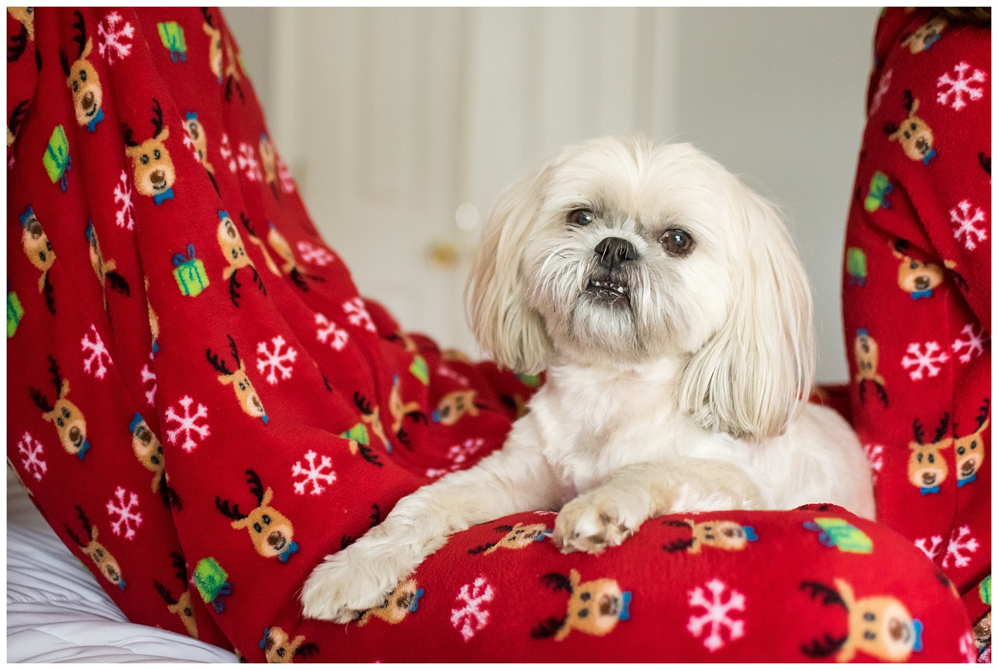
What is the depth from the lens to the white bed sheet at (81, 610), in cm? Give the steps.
Edges: (7, 659), (238, 659)
True size across the view ≈ 12.9 cm
Apparent size = 238 - 7 = 231 px
Focal length ≈ 1500 px
Distance = focal length · true size / apparent size = 1500 · 12.9 / 231 = 83.8 cm
